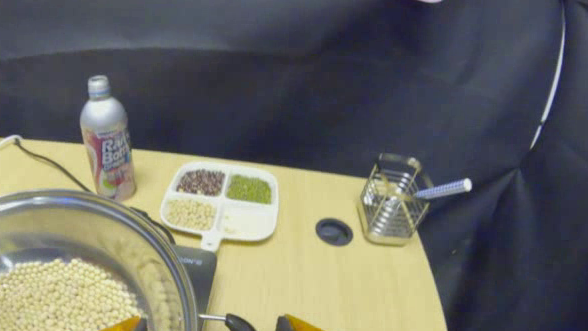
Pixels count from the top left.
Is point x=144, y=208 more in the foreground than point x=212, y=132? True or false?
True.
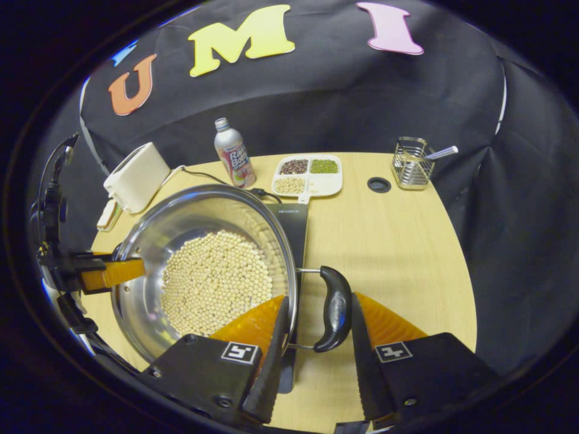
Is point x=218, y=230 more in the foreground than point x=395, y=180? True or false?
True.
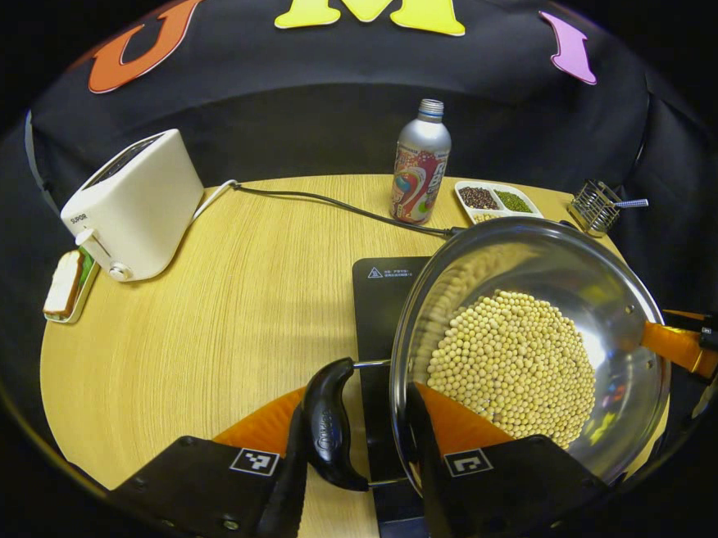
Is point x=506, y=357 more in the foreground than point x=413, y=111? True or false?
True.
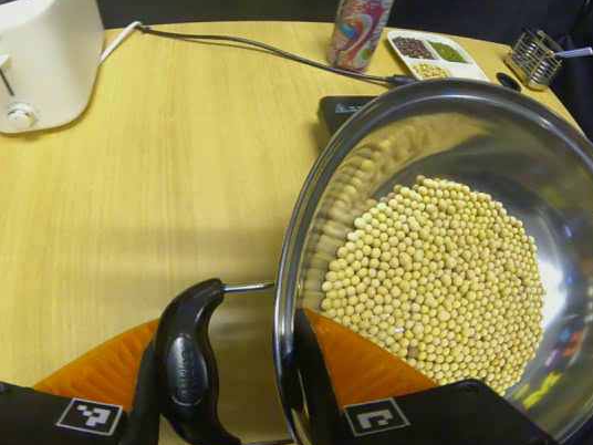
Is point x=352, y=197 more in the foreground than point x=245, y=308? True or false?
True.
